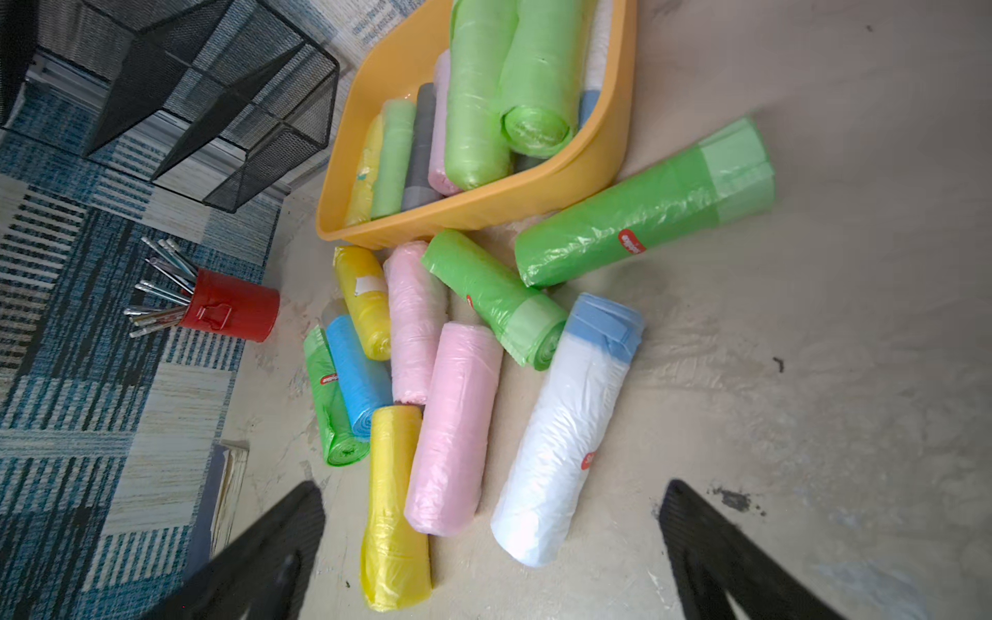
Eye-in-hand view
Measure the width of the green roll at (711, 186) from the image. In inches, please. 1.7
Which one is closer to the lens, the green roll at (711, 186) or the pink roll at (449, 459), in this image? green roll
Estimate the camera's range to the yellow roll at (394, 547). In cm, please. 26.0
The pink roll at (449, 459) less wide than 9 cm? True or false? True.
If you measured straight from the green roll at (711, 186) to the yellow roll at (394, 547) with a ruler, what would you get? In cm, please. 30.5
